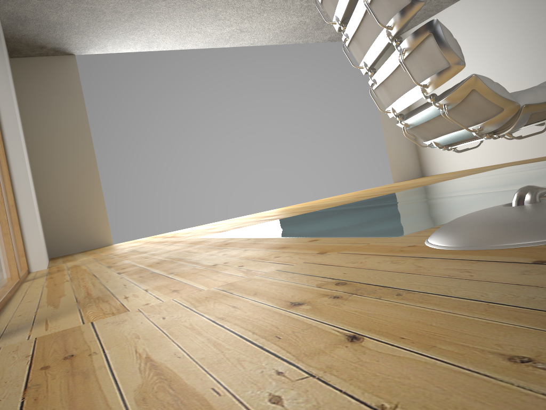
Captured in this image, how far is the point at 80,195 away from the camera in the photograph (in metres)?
5.86

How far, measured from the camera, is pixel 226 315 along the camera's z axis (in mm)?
962

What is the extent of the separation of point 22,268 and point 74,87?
10.4 ft

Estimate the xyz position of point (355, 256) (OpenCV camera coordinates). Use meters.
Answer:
(0.24, 0.19, 1.37)

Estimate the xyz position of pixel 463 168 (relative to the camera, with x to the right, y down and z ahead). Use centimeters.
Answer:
(297, -35, 739)

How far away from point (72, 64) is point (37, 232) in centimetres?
301

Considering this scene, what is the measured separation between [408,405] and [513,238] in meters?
0.75

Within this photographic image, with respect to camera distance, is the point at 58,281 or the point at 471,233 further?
the point at 58,281

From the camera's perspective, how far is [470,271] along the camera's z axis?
92cm

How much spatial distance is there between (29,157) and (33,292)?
3.78m

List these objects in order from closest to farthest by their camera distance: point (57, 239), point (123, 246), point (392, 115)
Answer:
point (392, 115), point (123, 246), point (57, 239)

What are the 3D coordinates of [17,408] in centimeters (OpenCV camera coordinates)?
(-36, 31, 66)

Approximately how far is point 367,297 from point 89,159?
5.67 meters

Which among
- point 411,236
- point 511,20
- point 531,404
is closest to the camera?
point 531,404

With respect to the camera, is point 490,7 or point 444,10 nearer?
point 490,7

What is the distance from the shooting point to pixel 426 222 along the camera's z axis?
71.5 inches

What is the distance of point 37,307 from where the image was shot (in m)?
1.65

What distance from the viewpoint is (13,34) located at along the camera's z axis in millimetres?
5065

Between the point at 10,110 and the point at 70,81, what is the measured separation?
2355 millimetres

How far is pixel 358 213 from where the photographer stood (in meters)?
2.92

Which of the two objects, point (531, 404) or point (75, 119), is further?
point (75, 119)

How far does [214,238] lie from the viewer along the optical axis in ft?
10.8

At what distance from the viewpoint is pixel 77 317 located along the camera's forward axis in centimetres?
129
